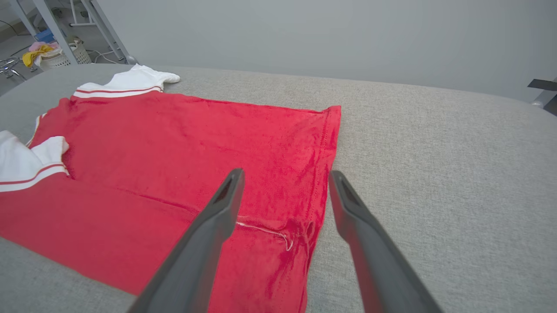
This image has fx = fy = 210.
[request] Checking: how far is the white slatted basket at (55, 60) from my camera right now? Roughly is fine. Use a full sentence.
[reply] From the lens, the white slatted basket at (55, 60) is about 114 centimeters away.
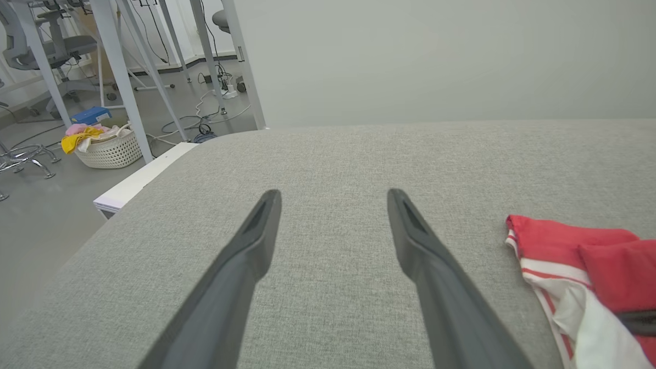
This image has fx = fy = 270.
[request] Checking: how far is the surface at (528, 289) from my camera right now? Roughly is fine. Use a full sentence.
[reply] From the lens, the surface at (528, 289) is about 18 centimeters away.
